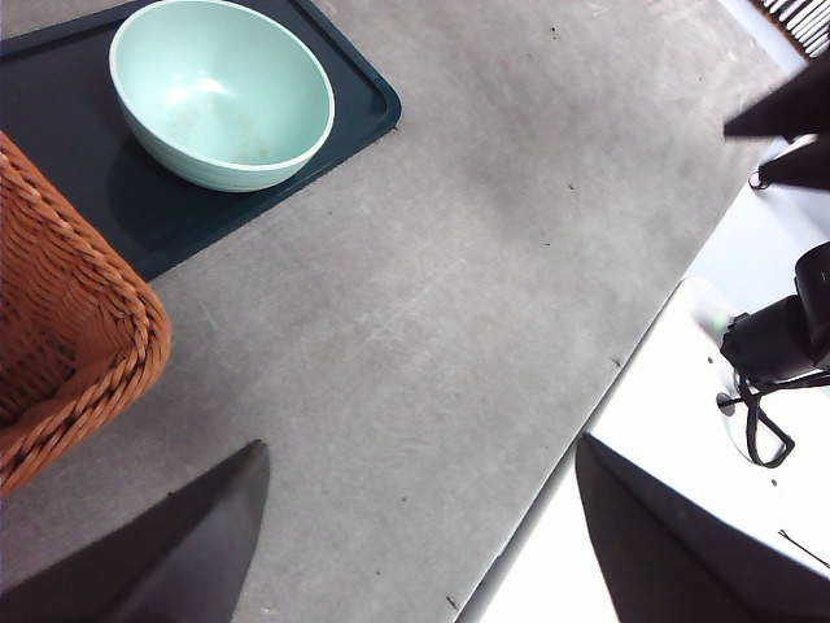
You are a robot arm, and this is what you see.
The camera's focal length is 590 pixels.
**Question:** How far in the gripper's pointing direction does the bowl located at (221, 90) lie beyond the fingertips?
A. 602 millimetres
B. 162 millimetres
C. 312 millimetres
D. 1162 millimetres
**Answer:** C. 312 millimetres

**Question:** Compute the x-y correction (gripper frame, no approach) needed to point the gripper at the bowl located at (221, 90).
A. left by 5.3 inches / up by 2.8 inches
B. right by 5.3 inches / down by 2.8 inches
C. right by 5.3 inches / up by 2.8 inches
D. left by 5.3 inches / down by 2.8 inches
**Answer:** A. left by 5.3 inches / up by 2.8 inches

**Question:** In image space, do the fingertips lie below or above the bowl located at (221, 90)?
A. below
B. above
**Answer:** A. below

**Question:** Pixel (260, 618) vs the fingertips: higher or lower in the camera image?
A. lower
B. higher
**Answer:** A. lower

